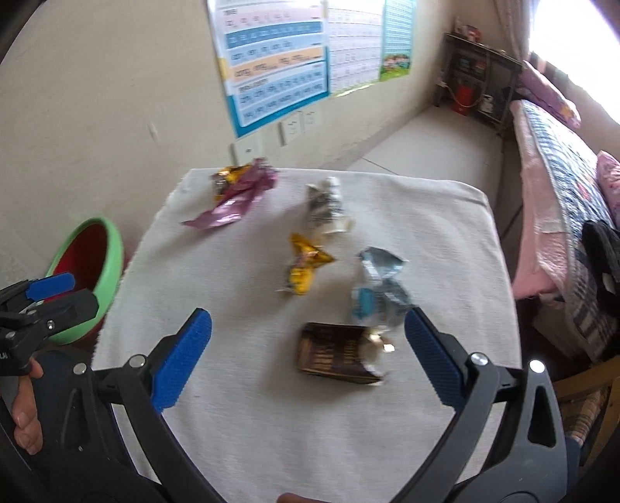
Question: Is the poster at (279,66) further away from the camera than the white cloth-covered table at (271,406)? True or false?
Answer: true

Question: Based on this photo, what's the distance between the spot at (326,49) and the dark shelf at (481,80)? Reply in plain English.
Answer: Around 1.761 meters.

Question: Tell me how far into the scene the dark shelf at (481,80) sits, measured from the camera. Reply in plain English.
Answer: It's about 1.265 meters away.

Question: Which is nearest the camera out of the spot at (214,231) and the spot at (327,315)? Reply in plain English.
Answer: That would be the spot at (327,315).

